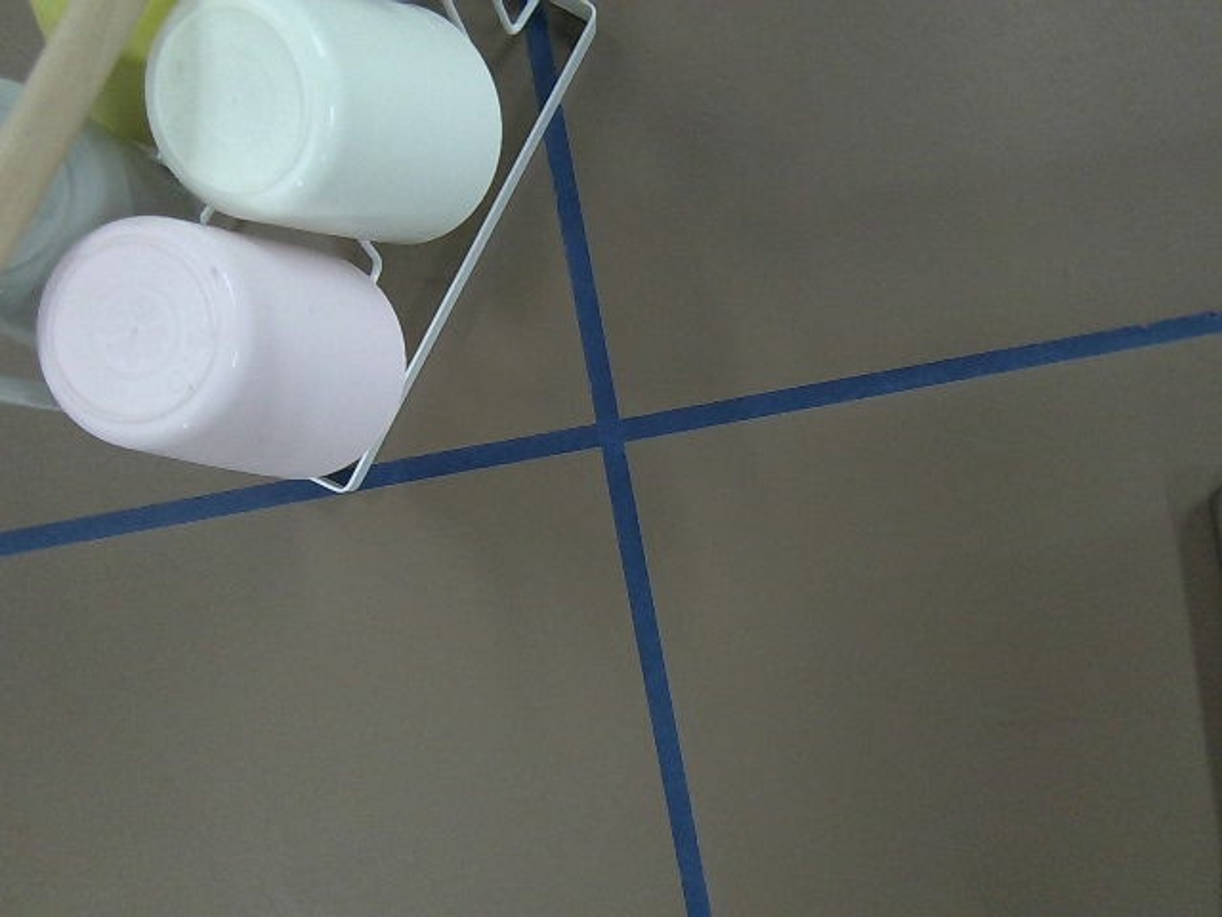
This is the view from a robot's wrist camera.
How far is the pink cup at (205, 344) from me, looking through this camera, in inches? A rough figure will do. Approximately 8 inches.
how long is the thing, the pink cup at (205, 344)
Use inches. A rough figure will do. Approximately 4 inches.
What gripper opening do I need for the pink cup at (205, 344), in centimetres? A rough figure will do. Approximately 6 centimetres.
